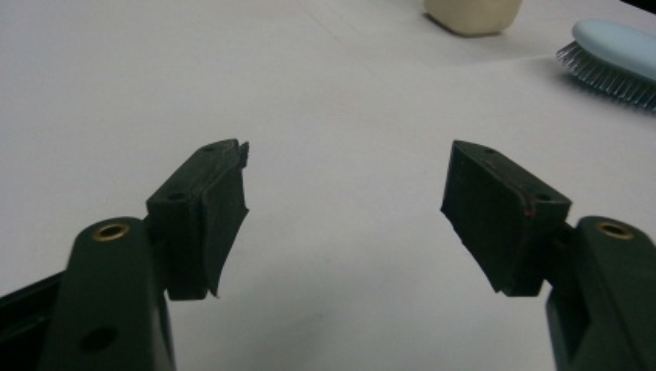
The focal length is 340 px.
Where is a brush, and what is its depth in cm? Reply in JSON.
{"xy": [608, 57], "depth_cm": 25.9}
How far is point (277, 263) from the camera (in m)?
0.141
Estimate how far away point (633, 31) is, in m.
0.283
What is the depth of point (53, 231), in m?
0.138
